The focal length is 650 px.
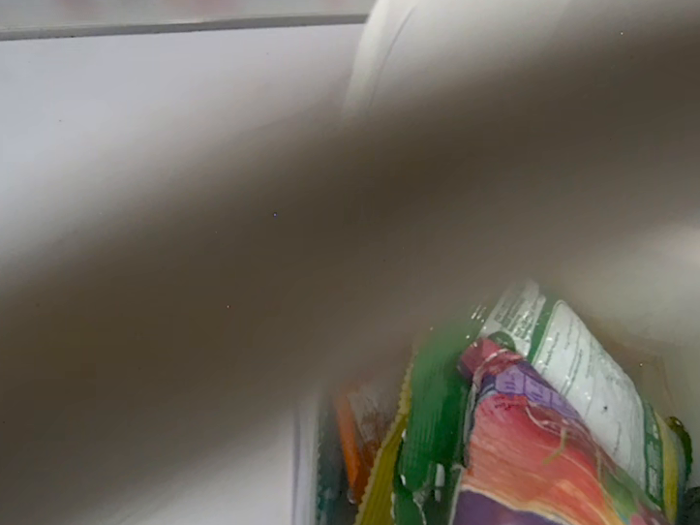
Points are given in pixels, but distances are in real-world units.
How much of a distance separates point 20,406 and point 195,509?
0.10 metres

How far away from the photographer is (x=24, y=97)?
39.0 centimetres

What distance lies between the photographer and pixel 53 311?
1.139 feet

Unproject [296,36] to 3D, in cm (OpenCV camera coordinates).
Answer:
(-3.2, -12.9, 41.8)

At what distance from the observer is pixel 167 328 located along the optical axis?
13.73 inches

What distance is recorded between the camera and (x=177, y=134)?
15.28 inches

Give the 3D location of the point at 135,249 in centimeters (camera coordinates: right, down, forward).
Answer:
(-11.7, -0.5, 36.2)

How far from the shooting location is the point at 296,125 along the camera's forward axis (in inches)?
15.60

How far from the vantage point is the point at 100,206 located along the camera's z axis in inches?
14.54

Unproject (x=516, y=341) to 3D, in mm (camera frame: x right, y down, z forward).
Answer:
(55, 25, 211)

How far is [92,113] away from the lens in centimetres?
38.9

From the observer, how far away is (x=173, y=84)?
1.311 feet

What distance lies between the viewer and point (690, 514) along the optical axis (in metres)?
0.25
